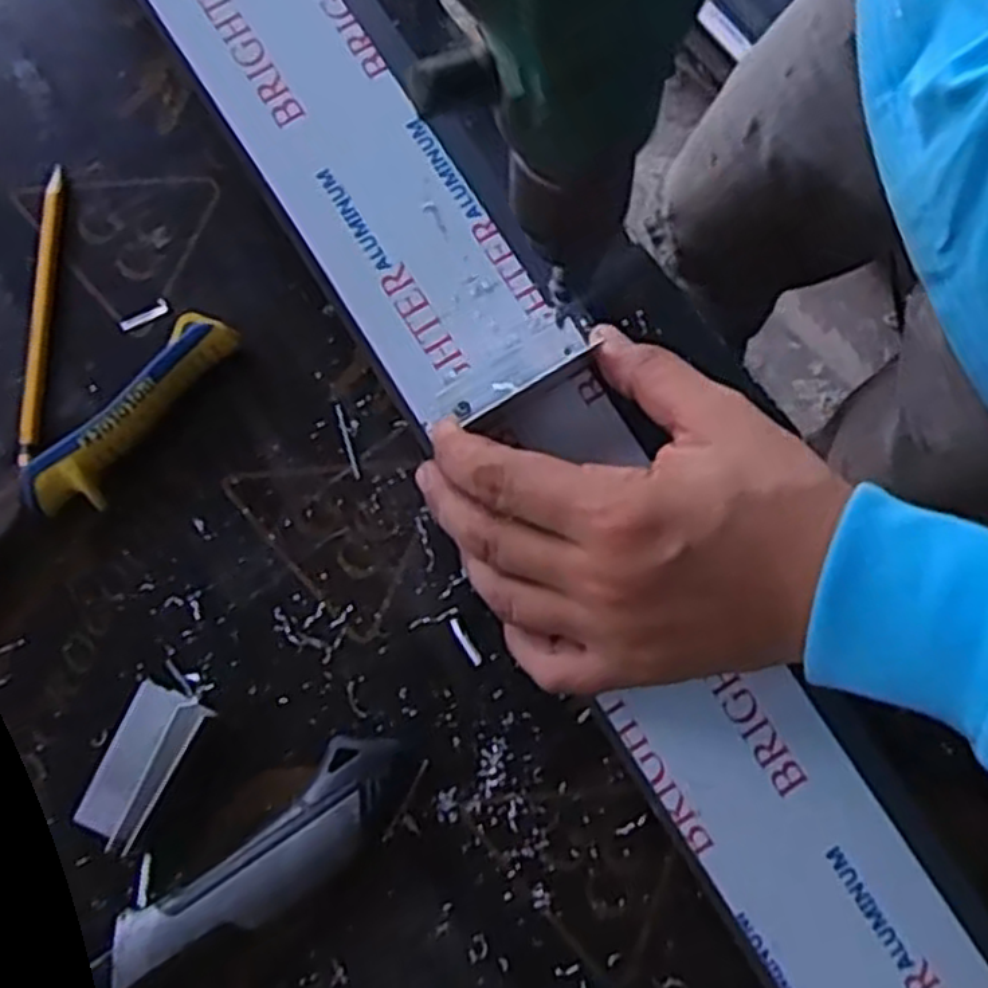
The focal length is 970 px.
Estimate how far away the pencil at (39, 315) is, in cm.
42.5
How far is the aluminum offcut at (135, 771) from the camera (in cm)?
37.8
